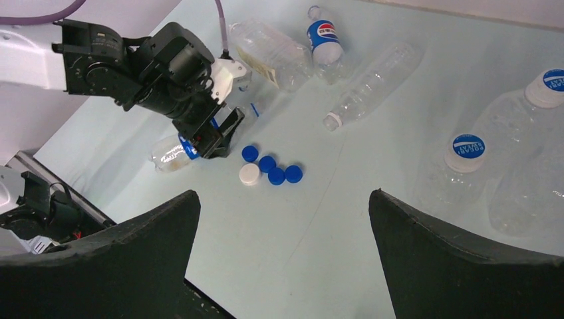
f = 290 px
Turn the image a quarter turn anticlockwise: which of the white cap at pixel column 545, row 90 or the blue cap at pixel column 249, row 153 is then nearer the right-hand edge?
The blue cap
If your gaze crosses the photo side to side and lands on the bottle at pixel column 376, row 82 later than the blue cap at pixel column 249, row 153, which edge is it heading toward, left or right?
Right
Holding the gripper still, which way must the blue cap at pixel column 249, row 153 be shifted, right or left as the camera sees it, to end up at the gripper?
Right
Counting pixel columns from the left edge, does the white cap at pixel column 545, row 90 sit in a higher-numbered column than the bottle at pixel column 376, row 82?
Yes
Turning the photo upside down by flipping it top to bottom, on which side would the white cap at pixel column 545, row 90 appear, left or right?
Right
